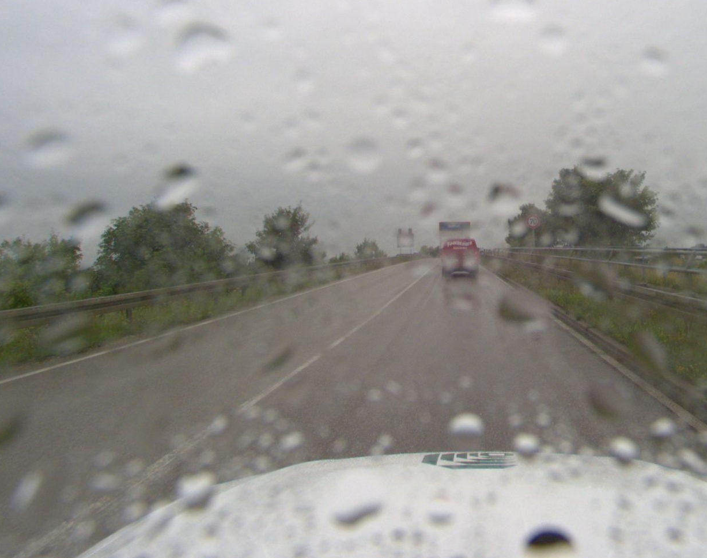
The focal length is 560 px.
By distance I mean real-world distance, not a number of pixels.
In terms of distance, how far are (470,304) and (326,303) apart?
1235cm

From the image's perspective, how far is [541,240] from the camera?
57.5 m

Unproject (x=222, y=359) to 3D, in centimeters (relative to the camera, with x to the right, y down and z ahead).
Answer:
(-176, 109, 850)

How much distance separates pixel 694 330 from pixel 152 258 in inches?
766

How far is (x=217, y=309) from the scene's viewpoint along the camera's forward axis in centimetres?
1461

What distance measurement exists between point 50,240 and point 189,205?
222 inches

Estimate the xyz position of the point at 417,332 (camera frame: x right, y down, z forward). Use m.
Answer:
(1.19, 0.94, 9.97)

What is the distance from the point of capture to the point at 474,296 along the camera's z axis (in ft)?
86.8

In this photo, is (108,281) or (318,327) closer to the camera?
(318,327)

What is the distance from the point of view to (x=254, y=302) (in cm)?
1743

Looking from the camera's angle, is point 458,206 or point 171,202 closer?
point 171,202

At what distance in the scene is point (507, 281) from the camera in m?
22.2

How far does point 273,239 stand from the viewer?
3789 centimetres

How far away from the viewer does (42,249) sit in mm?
18017

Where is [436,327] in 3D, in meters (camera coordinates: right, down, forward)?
(1.58, 0.89, 10.25)

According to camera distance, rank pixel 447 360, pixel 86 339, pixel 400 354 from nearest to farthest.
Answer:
pixel 447 360
pixel 400 354
pixel 86 339

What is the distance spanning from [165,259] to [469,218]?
1089 inches

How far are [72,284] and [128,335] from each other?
338 inches

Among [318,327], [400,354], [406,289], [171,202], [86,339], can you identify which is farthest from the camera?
[171,202]

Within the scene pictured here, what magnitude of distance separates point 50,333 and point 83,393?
13.8 feet

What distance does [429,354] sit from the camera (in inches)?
308

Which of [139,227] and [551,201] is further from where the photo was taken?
[551,201]

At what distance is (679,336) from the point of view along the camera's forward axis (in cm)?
695
